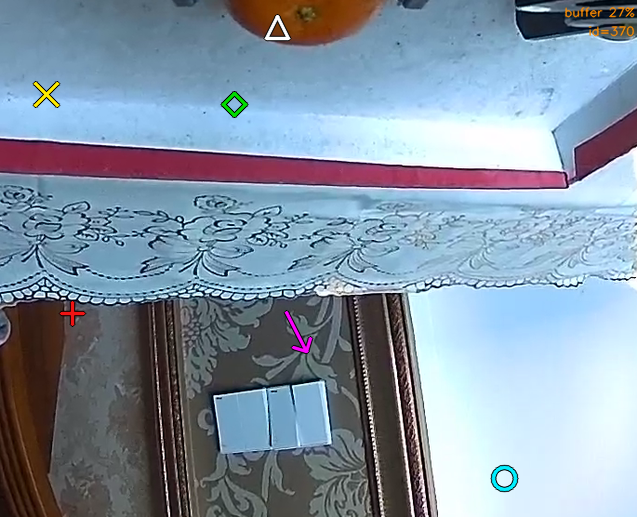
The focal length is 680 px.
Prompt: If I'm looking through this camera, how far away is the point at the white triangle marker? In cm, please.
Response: roughly 13.2 centimetres

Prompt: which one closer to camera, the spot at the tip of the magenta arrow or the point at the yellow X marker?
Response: the point at the yellow X marker

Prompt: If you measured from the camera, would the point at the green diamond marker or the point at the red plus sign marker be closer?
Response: the point at the green diamond marker

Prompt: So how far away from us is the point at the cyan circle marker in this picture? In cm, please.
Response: roughly 86.5 centimetres

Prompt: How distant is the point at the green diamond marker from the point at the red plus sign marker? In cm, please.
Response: roughly 101.5 centimetres

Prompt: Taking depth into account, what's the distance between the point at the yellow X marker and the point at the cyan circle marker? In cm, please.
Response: roughly 78.4 centimetres

